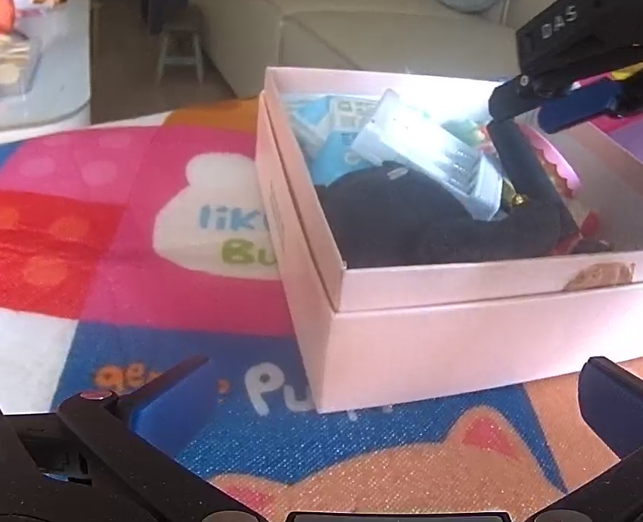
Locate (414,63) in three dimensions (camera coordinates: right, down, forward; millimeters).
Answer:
(160, -349, 947)

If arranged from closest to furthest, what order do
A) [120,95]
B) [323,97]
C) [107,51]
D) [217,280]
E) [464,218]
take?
[464,218] → [217,280] → [323,97] → [120,95] → [107,51]

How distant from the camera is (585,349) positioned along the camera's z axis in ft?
0.749

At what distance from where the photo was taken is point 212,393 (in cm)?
13.6

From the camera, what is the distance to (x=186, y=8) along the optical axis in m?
2.100

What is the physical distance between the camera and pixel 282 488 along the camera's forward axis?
184 millimetres

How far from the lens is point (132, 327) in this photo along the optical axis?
237mm

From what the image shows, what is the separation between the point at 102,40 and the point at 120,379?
2337 mm

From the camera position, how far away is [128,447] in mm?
82

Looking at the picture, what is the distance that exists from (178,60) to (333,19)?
2.800 ft

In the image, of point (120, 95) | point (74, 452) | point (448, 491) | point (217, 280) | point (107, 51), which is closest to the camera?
point (74, 452)

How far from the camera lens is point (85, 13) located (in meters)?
1.122

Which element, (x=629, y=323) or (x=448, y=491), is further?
(x=629, y=323)

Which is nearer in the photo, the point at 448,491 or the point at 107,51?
the point at 448,491

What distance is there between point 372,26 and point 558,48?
41.11 inches

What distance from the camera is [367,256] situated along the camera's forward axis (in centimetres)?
20.4

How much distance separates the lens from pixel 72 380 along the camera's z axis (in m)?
0.208

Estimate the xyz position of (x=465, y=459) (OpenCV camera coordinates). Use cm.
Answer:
(5.2, 7.5, 19.9)

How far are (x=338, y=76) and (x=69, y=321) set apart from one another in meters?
0.207

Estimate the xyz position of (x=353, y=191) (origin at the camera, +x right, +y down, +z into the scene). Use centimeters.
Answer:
(1.3, -2.8, 22.2)

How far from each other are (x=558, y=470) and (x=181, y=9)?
233.3 cm

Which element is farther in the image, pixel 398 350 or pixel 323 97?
pixel 323 97

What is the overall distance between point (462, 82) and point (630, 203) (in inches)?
5.31
